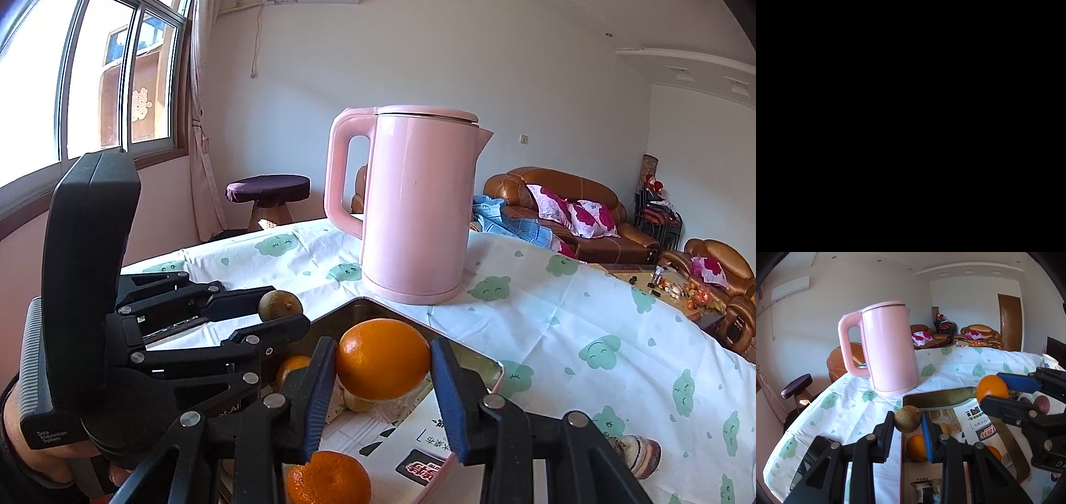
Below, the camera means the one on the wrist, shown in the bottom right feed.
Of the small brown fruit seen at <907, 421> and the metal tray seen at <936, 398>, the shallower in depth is the small brown fruit.
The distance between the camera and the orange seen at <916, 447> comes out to 13cm.
